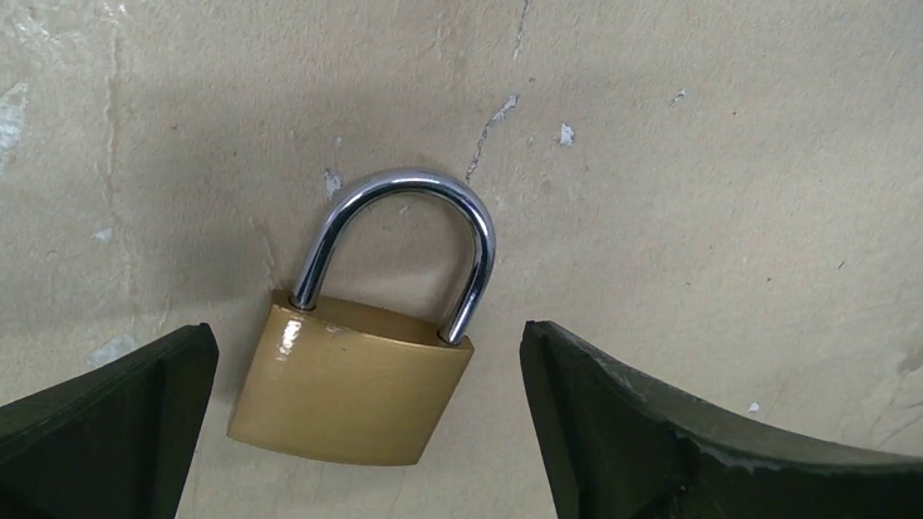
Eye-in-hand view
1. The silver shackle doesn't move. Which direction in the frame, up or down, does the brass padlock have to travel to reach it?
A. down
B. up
B
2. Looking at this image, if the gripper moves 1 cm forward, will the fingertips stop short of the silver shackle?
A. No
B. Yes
B
